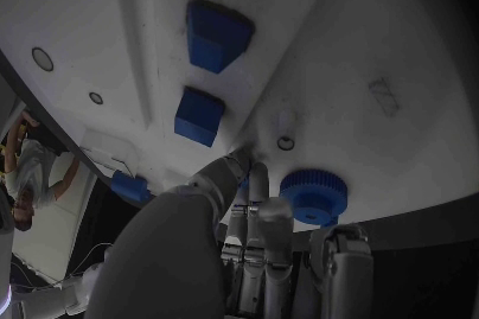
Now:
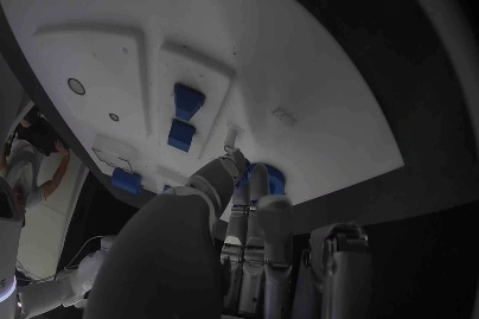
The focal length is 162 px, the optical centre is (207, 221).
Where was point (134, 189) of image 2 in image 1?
[137, 195]
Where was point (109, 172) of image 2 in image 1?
[109, 174]
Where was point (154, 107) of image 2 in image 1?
[153, 71]
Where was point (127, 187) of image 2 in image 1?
[128, 194]
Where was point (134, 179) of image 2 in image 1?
[137, 184]
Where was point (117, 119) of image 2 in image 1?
[101, 100]
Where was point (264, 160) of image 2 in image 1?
[328, 166]
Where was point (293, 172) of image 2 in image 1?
[361, 186]
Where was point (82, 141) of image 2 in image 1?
[74, 139]
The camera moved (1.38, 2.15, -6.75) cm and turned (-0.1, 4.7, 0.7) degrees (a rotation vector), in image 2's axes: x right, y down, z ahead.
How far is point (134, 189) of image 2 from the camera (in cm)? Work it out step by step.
In image 1: (137, 195)
Lens distortion: too large to triangulate
Depth ≈ 30.9 cm
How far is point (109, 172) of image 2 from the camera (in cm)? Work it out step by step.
In image 1: (109, 174)
Lens distortion: too large to triangulate
Depth ≈ 35.4 cm
